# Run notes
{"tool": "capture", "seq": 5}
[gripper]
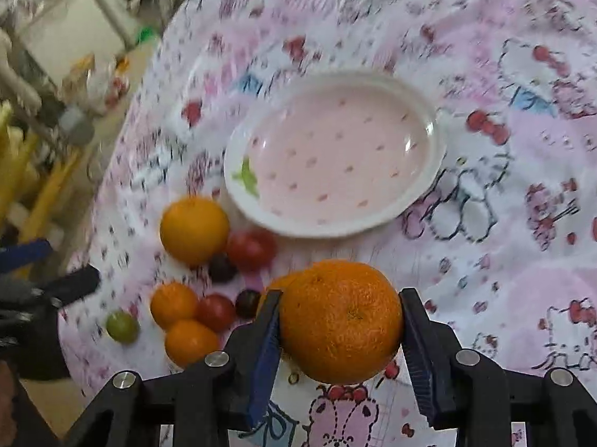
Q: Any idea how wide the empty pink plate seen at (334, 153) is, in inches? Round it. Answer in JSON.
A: {"value_in": 8}
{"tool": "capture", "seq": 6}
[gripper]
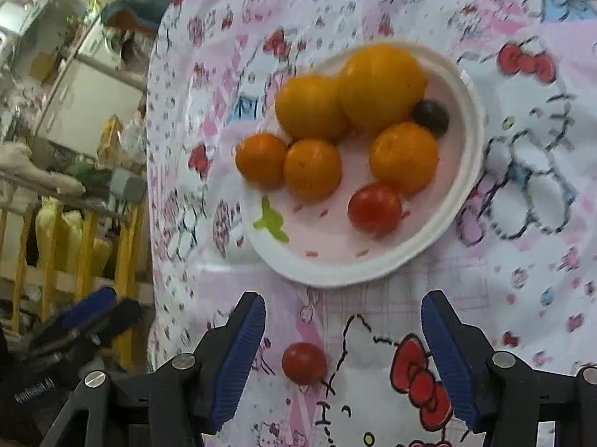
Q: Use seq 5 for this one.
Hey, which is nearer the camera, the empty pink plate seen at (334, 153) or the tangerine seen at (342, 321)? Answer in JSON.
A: {"value": "tangerine"}
